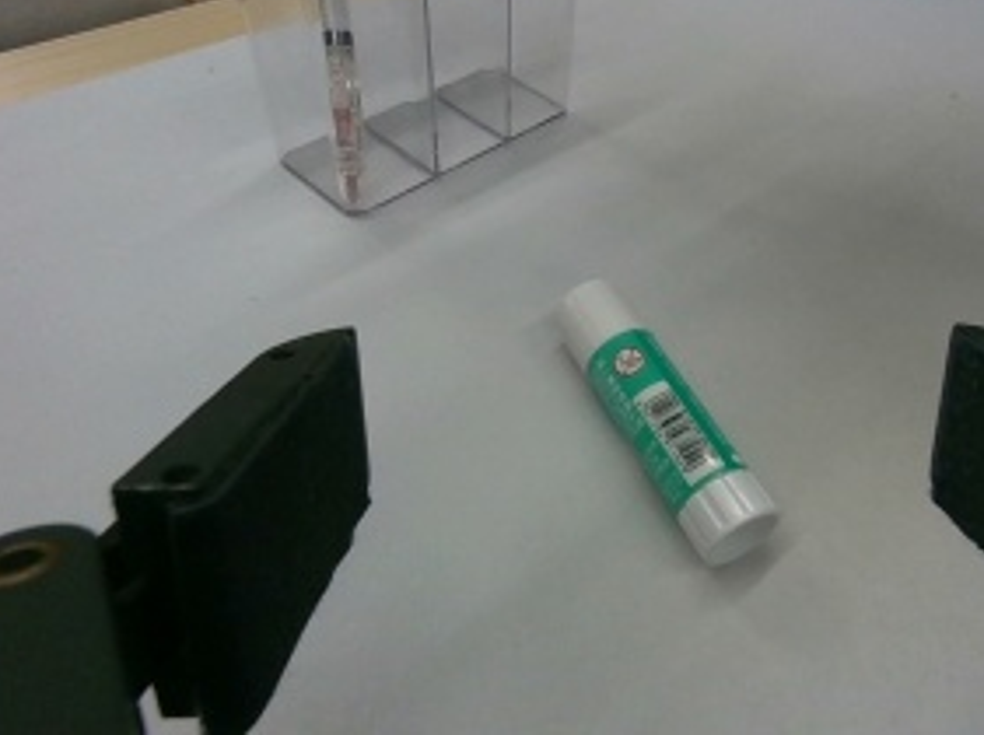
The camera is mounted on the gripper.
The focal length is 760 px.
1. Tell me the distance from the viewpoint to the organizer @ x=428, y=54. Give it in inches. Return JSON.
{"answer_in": 10.9}
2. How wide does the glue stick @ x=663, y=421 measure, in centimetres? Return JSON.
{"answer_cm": 2.2}
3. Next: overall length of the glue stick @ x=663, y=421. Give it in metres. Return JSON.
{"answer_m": 0.098}
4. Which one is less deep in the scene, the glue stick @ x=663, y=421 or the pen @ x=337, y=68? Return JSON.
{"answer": "glue stick"}
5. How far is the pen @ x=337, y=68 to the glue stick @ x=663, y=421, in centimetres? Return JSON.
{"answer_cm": 16.3}
